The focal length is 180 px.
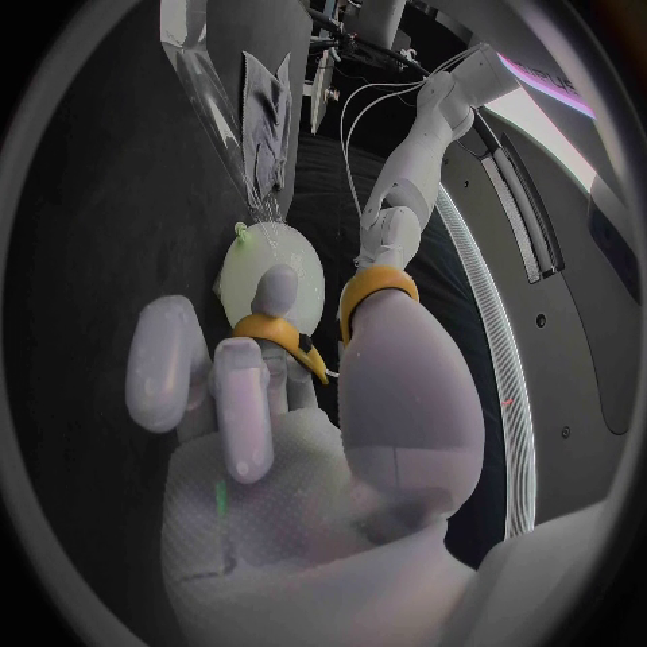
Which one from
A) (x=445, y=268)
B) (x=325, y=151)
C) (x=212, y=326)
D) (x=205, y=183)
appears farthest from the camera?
(x=325, y=151)

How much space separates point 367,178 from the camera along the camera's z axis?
1660 mm

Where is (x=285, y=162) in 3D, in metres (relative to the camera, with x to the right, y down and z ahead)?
(-0.088, -0.339, 0.406)

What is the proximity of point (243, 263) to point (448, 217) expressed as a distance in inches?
91.57

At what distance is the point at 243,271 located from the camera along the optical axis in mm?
195

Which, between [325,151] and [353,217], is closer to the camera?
[353,217]

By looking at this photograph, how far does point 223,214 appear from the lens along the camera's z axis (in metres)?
0.215

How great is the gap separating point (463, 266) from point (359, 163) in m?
1.461

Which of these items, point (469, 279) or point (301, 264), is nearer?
point (301, 264)

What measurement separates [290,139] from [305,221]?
0.692m

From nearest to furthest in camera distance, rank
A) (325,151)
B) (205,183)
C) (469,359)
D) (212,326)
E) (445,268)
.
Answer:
(205,183)
(212,326)
(469,359)
(445,268)
(325,151)

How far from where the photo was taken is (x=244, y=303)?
20.4 centimetres

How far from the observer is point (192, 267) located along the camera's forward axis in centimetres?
17.0

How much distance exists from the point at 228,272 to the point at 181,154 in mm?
120

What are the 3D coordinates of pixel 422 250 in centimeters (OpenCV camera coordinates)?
(88.1, -49.1, 134.8)

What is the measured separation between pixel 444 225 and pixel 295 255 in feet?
7.449

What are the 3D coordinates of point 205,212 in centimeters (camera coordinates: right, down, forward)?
(-13.3, -10.4, 17.5)

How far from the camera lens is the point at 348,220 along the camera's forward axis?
125.6 centimetres

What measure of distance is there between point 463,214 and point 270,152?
2079 millimetres

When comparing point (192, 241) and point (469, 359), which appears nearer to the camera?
point (192, 241)

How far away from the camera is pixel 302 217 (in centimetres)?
116.0

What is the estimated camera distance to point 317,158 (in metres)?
1.621

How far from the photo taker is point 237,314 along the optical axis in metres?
0.212
